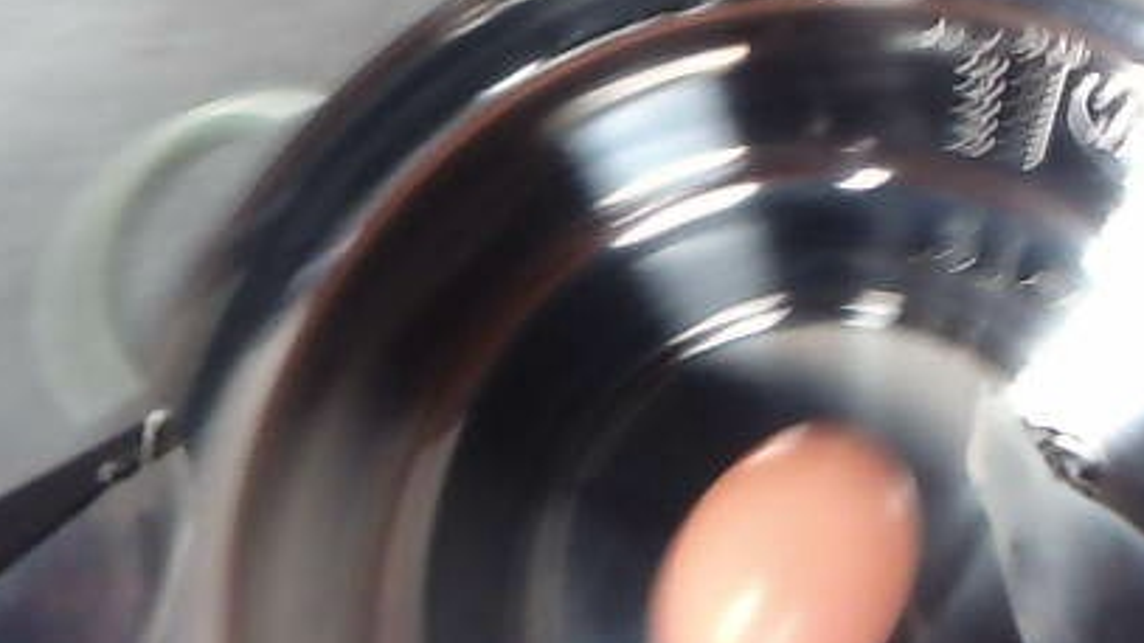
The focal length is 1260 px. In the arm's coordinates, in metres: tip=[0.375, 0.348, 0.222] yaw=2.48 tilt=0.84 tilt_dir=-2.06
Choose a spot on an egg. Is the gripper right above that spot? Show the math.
Egg: pixel (788, 568)
Going straight down, the gripper lands at: (700, 609)
Gap right in the image ≈ 0.016 m
Gap up in the image ≈ 0.006 m
Image right, in the arm's axes = (cos(yaw), sin(yaw)) = (cos(2.48), sin(2.48)) = (-0.789, 0.614)
Image up, in the arm's axes = (-sin(yaw), cos(yaw)) = (-0.614, -0.789)
Move = gap right × image right + gap up × image up = 0.016 × (-0.789, 0.614) + 0.006 × (-0.614, -0.789) = (-0.016, 0.005) m
New position = tip + move = (0.375, 0.348) + (-0.016, 0.005) = (0.359, 0.353) m
Length of the move = √((-0.016)² + 0.005²) = 0.017 m
Lined up (within 0.02 m)? 0.017 < 0.02, so yes
